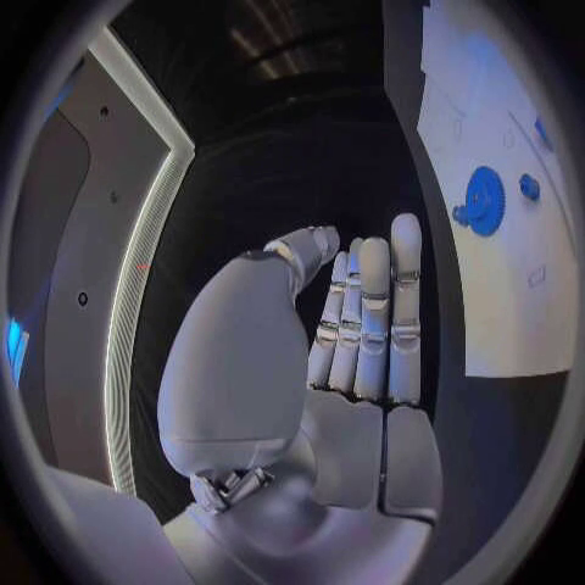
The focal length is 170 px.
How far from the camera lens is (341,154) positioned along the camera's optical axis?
0.555 metres

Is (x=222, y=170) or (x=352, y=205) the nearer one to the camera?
(x=352, y=205)

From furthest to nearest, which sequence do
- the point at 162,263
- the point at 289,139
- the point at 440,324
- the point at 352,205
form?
the point at 162,263
the point at 289,139
the point at 352,205
the point at 440,324

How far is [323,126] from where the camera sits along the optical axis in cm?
63.6

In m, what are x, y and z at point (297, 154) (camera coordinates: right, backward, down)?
(0.014, -0.665, -0.516)

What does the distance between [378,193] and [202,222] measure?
0.919 meters

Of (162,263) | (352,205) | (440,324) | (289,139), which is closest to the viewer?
(440,324)

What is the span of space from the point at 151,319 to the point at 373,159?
1565mm

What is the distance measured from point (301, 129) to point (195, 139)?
3.842 feet

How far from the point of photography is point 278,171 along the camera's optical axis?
0.690 m

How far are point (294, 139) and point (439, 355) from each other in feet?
2.931

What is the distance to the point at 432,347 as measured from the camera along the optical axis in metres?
0.229

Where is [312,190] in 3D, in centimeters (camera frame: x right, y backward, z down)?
(6.7, -58.4, -31.3)

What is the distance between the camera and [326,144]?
1.984 feet

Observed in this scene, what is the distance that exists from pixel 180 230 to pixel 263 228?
2.505 ft

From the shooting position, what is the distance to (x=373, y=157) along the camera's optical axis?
49.9cm

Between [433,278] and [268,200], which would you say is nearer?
[433,278]

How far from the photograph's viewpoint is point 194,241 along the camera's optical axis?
2.847 ft

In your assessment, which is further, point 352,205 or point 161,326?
point 161,326

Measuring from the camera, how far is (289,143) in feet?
2.320

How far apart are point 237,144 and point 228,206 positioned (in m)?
0.461

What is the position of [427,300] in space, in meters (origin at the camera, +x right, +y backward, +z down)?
(0.249, -0.254, 0.010)

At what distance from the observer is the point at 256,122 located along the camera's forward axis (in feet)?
2.900
